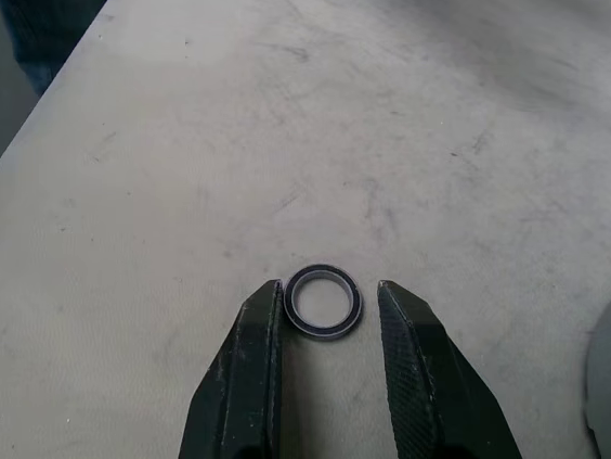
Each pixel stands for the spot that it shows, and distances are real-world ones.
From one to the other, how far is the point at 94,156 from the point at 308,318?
0.081 meters

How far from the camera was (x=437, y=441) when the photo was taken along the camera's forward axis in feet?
0.211

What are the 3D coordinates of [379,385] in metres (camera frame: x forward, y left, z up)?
(0.100, -0.017, -0.036)

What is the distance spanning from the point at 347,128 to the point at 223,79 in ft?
0.158

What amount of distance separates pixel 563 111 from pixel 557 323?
0.089 m

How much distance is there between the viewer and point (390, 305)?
88mm

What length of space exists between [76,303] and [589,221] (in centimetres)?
14.9

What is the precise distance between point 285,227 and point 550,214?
0.082m

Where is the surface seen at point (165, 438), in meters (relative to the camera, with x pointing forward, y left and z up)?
(0.089, 0.030, -0.045)

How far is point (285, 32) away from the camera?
0.172 meters

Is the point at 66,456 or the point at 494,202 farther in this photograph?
the point at 494,202

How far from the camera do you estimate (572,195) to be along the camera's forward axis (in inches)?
5.49

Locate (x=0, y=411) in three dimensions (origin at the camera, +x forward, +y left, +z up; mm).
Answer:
(87, 65, -39)

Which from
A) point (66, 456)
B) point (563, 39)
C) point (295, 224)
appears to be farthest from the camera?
point (563, 39)

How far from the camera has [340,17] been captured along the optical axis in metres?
0.180

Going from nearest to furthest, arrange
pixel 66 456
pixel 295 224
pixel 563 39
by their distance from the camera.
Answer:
pixel 66 456, pixel 295 224, pixel 563 39

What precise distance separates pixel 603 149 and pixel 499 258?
0.222 ft

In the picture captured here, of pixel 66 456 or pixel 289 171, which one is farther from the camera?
pixel 289 171

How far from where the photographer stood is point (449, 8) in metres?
0.192

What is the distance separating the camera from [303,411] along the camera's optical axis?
0.095 meters

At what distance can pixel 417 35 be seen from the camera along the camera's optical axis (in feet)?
0.586

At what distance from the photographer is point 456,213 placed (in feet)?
0.430
